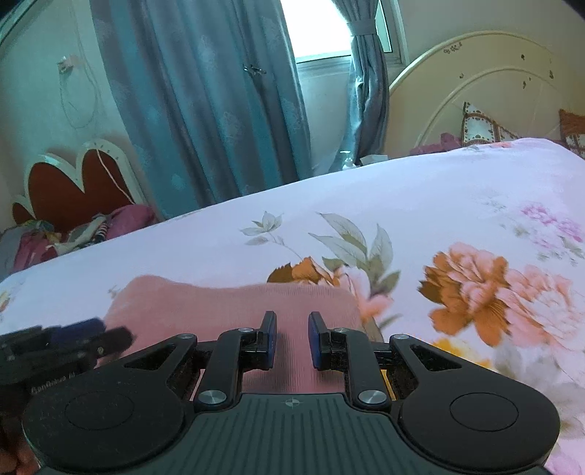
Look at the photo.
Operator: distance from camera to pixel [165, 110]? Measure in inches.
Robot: 40.4 inches
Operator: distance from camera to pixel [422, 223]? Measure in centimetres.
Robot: 28.9 centimetres
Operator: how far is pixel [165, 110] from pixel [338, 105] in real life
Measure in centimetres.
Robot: 78.9 centimetres
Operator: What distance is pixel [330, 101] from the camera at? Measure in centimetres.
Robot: 109.1 centimetres
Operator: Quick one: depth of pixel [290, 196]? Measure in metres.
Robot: 0.396 metres
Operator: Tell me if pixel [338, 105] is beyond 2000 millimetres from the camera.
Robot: no
